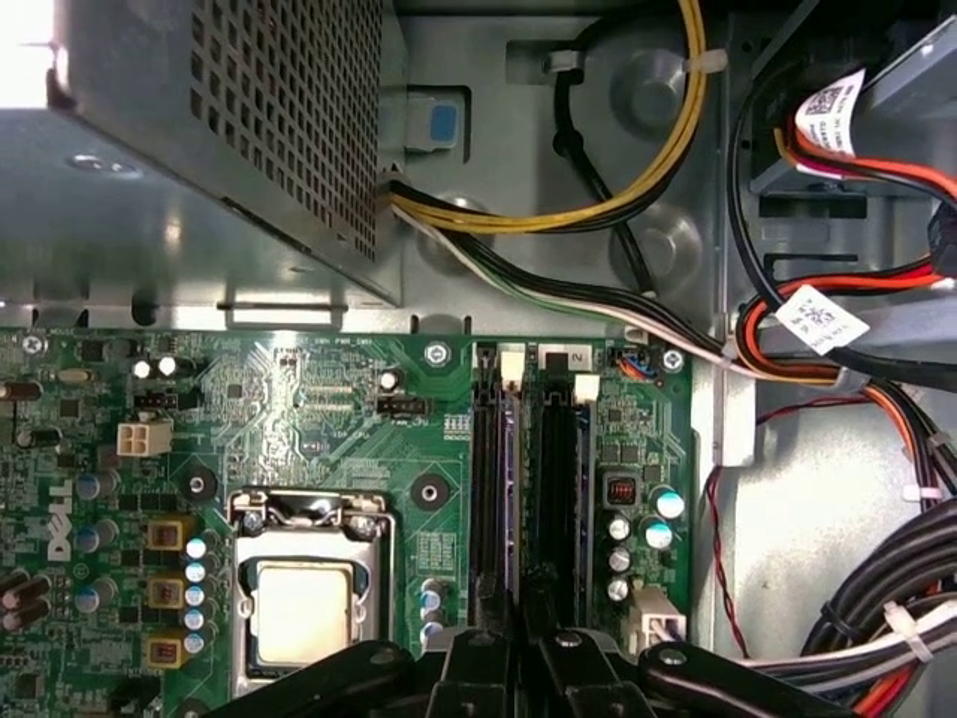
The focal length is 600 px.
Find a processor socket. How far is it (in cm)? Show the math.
Position in the image: (307, 612)
Edges: (234, 592), (394, 588)
Span in pixels = √((394 − 234)² + (592 − 588)²) = 160 px
Actual span ≈ 4.9 cm
Distance = focal length × actual span / span in pixels = 600 × 4.9 / 160 = 18.4 cm
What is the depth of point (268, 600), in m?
0.182
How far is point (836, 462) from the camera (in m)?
0.193
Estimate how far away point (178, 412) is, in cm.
19.0
